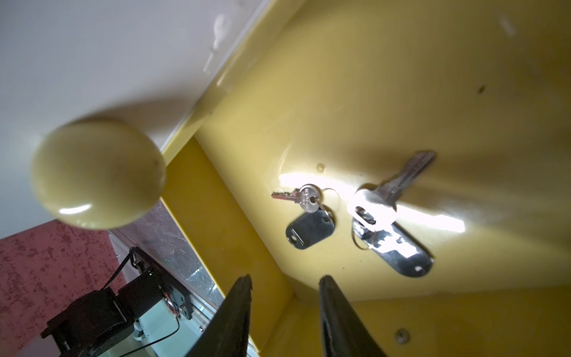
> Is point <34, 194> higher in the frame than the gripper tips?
yes
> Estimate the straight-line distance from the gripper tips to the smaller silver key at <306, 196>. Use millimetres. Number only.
63
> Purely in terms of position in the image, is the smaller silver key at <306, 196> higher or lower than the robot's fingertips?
higher
